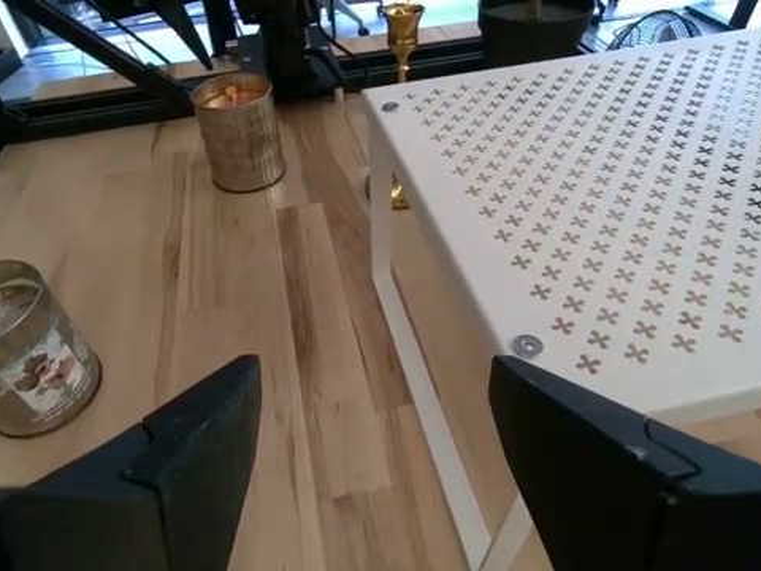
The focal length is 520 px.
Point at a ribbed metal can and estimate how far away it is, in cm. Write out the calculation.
Location: (233, 102)
Endpoints: (227, 76), (250, 191)
Size in the image = √((250 - 227)² + (191 - 76)²) = 117 px
Actual size ≈ 11.3 cm
Distance from the camera = focal length · actual size / size in the image = 520 · 11.3 / 117 = 50.2 cm
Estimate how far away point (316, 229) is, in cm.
46.2
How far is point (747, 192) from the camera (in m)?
0.211
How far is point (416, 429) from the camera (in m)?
0.317
